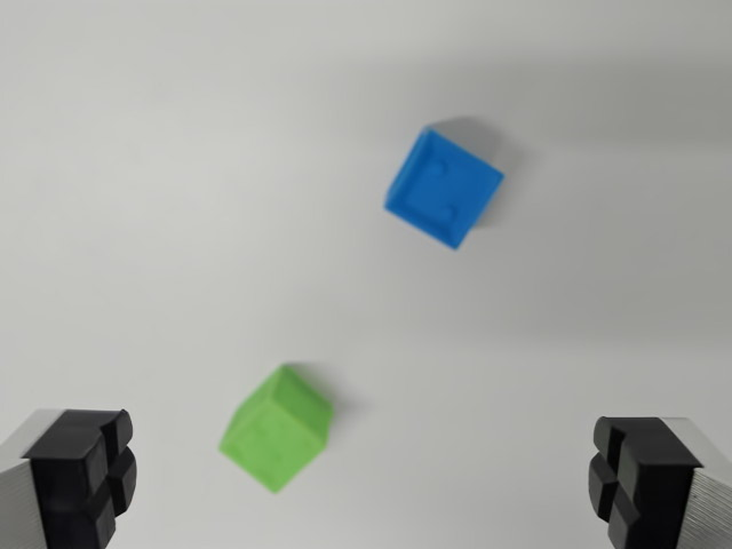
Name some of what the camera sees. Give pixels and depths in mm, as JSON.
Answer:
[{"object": "blue cube", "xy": [444, 188], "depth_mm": 353}, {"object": "green cube", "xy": [277, 428], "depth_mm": 398}]

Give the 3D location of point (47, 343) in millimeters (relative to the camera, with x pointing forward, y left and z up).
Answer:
(441, 248, -51)

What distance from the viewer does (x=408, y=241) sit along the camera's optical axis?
1.352ft

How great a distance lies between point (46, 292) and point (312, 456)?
231 mm

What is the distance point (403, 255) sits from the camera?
41.5 cm

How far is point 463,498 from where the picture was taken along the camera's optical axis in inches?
18.46

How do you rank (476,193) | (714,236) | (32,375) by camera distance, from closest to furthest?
(476,193), (714,236), (32,375)

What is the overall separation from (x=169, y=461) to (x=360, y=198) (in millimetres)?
263

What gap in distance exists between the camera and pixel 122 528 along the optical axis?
0.486 metres

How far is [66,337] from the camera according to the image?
44.0 cm

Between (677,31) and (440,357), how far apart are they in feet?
0.878

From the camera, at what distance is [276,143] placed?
39.6 cm

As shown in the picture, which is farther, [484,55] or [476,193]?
[484,55]

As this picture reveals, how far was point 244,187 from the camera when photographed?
405 millimetres

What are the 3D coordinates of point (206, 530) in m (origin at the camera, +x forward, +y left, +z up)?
(0.484, 0.140, -0.211)

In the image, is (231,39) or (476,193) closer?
(476,193)

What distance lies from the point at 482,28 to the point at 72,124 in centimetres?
28.0

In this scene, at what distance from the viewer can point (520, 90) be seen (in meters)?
0.382
